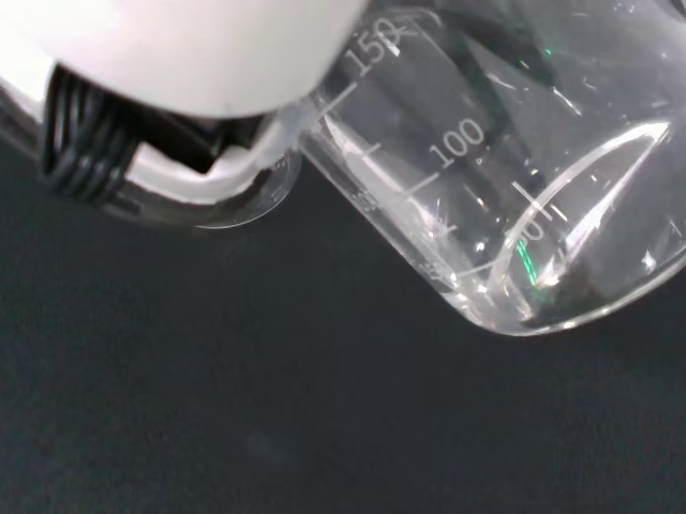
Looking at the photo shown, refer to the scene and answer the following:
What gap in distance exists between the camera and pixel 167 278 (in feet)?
0.776

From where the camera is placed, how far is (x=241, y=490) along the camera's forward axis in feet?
0.701

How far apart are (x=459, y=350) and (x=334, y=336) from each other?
4.4 cm

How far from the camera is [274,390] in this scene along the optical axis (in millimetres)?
225

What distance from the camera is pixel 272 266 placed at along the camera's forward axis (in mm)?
240

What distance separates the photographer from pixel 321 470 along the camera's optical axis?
0.712 ft

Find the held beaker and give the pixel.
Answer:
(504, 193)

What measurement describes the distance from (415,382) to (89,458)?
0.110 metres

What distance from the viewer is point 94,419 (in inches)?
8.61

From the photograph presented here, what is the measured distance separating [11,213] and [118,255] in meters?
0.043

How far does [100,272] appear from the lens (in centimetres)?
23.6

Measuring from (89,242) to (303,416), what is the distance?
0.100 meters

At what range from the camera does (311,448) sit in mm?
219

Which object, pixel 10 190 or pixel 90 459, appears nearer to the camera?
pixel 90 459

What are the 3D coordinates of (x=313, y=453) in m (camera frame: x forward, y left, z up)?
(0.219, 0.011, -0.065)

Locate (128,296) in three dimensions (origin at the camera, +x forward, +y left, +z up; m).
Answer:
(0.234, 0.077, -0.014)
